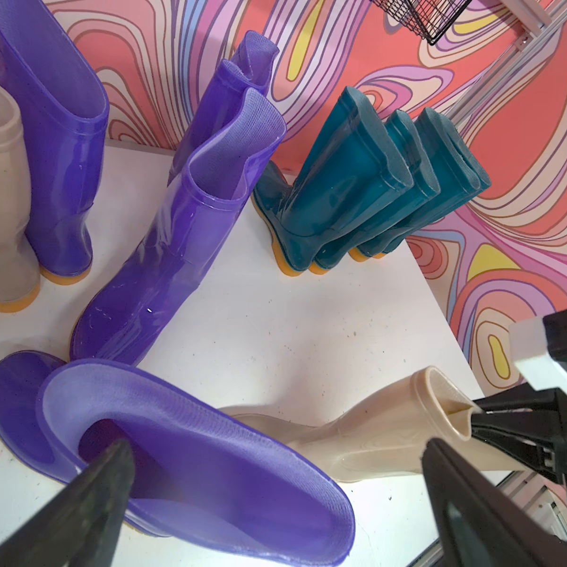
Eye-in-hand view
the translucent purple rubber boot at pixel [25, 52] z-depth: 0.213 meters
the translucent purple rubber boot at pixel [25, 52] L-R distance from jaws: 0.170 meters to the left
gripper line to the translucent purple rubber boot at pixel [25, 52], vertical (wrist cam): 0.119 meters up
